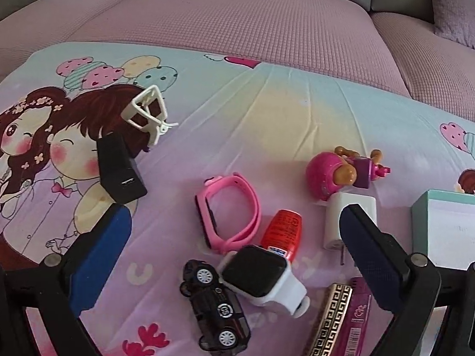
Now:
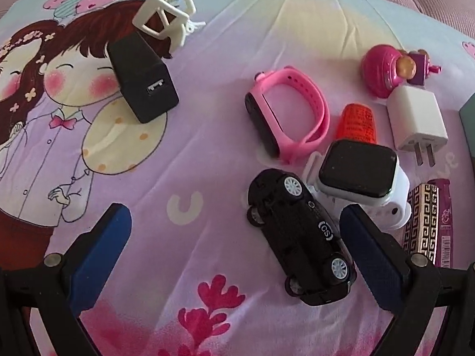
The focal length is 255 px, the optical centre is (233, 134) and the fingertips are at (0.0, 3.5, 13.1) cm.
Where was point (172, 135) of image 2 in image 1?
[139, 218]
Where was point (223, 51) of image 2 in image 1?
[189, 150]
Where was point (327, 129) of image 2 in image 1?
[255, 231]
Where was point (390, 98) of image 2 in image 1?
[328, 202]
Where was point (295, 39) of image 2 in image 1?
[254, 141]
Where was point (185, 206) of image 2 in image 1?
[139, 272]
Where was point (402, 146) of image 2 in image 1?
[330, 247]
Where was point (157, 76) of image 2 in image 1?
[128, 175]
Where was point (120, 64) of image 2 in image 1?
[101, 161]
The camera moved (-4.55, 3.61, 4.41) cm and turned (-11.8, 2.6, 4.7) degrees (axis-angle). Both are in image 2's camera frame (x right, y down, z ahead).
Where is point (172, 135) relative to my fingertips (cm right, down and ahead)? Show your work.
Match in image 1: (139, 218)
Lens distortion: too large to triangulate
Depth by eye ≈ 16.1 cm
Right of the camera = (x - centre x) * depth / focal length = (172 - 233) * 16.1 / 255 = -3.9 cm
Down from the camera = (y - centre y) * depth / focal length = (135 - 134) * 16.1 / 255 = 0.1 cm
From the fingertips = (right, down, depth) - fingertips = (-3.9, 0.1, 16.1) - (0.0, 3.5, 13.1) = (-3.9, -3.4, 3.0) cm
Between the fingers? no
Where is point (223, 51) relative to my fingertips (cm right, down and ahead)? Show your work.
Match in image 1: (189, 150)
Lens distortion: too large to triangulate
Depth by eye ≈ 19.7 cm
Right of the camera ≈ -0.8 cm
Down from the camera ≈ -6.7 cm
From the fingertips = (right, down, depth) - fingertips = (-0.8, -6.7, 19.7) - (0.0, 3.5, 13.1) = (-0.8, -10.2, 6.6) cm
Between the fingers? no
